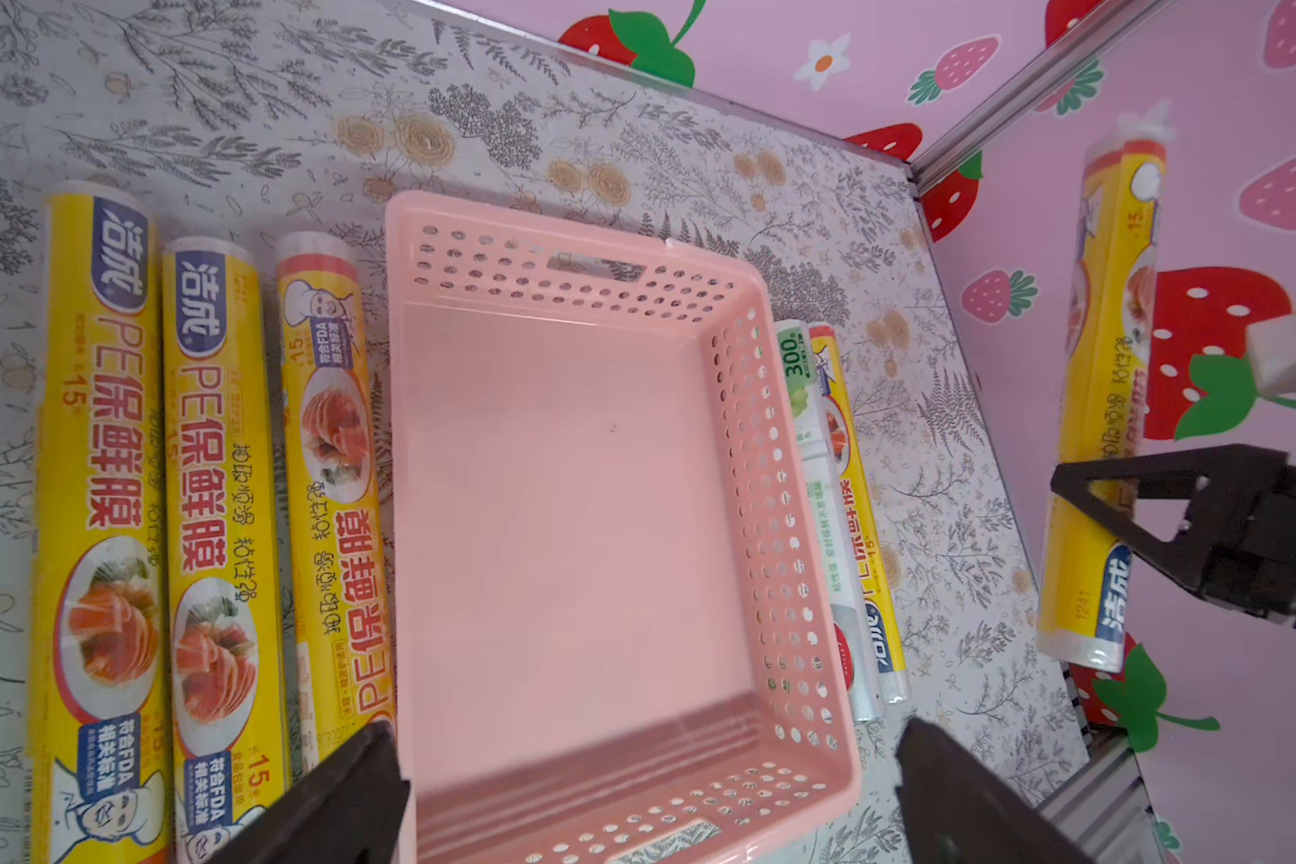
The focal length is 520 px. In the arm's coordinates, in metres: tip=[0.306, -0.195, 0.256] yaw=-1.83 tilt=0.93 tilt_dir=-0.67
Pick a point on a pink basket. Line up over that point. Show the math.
Pink basket: pixel (626, 723)
Where the gripper would land: (457, 679)
Offset right in the image ≈ 0.105 m
Offset up in the image ≈ -0.027 m
Image right, in the arm's axes = (cos(yaw), sin(yaw)) = (cos(-1.83), sin(-1.83)) = (-0.256, -0.967)
Image up, in the arm's axes = (-sin(yaw), cos(yaw)) = (0.967, -0.256)
Move = offset right × image right + offset up × image up = 0.105 × (-0.256, -0.967) + (-0.027) × (0.967, -0.256) = (-0.053, -0.095) m
Goal = tip + move = (0.306, -0.195) + (-0.053, -0.095) = (0.253, -0.290) m
Distance to move = √((-0.053)² + (-0.095)²) = 0.109 m
Lined up to begin with (within 0.02 m)? 0.109 ≥ 0.02, so no
